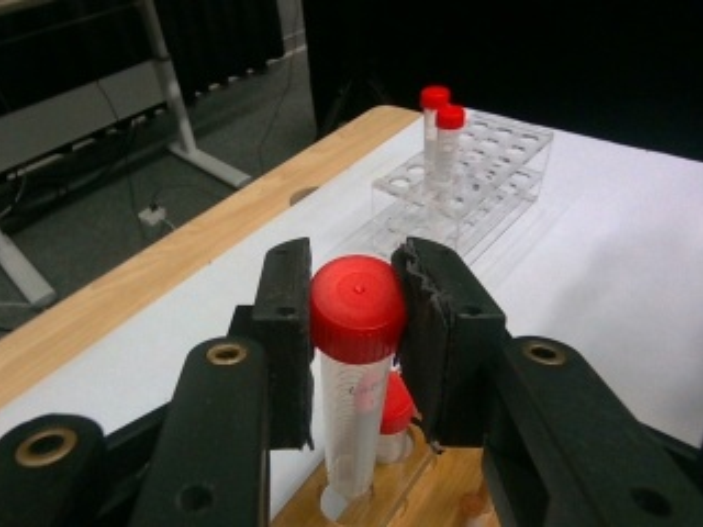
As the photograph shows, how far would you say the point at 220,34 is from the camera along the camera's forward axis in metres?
2.226

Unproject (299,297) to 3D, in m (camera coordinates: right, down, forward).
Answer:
(-0.009, 0.006, 0.082)

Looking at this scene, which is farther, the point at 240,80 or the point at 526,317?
the point at 240,80

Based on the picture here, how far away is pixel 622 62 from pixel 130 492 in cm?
105.7

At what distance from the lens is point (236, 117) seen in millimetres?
2114

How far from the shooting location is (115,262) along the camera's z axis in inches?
54.83

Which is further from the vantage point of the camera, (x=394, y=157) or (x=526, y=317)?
(x=394, y=157)

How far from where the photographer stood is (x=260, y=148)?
187.7cm

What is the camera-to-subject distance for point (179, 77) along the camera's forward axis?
84.85 inches

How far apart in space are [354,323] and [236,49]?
255.4cm

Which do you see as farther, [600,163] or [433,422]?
[600,163]

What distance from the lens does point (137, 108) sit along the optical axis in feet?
5.455

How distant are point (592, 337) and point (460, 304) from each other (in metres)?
0.318

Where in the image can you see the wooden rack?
(416, 499)

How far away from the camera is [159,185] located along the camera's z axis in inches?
67.47

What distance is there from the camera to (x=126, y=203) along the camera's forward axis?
1636mm

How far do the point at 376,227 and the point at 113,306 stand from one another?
258 mm

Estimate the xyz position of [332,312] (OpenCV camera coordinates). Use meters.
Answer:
(-0.004, 0.009, 0.086)
